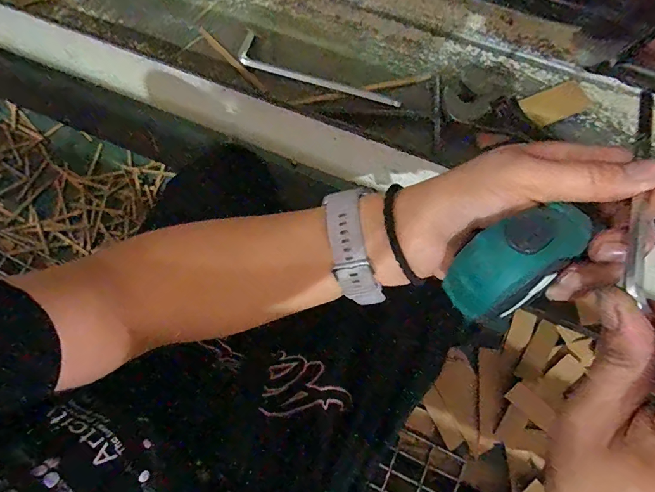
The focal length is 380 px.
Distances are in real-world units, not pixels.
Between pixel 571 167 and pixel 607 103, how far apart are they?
0.356 metres

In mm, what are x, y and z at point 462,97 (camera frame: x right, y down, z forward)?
(153, -168, 436)

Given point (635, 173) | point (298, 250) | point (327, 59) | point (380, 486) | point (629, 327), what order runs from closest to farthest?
point (629, 327) < point (635, 173) < point (298, 250) < point (327, 59) < point (380, 486)

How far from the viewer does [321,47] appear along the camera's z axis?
1.544ft

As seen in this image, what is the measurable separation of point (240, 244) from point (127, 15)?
424 mm

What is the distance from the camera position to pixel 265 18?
0.489 metres

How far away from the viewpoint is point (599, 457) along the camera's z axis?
0.483ft

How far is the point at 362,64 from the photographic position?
46.3cm

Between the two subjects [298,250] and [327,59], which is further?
[327,59]

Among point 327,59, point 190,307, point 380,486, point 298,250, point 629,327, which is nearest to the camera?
point 629,327

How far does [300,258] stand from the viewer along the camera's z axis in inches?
9.52

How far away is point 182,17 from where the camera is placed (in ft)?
1.612

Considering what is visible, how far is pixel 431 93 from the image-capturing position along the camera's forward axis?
17.50 inches

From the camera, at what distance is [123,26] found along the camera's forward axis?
1.583 feet

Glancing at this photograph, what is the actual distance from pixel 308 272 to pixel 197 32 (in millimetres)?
405

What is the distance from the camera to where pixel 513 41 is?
0.455 metres

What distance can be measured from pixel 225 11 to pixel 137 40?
0.384 ft

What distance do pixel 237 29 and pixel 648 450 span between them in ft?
1.782

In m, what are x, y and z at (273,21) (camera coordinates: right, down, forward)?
(-0.068, -0.284, 0.487)

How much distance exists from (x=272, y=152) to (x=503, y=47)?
322mm

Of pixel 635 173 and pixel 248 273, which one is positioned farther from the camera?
pixel 248 273

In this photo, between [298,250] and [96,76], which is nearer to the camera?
[298,250]

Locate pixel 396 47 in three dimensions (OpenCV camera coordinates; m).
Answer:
(0.084, -0.242, 0.471)
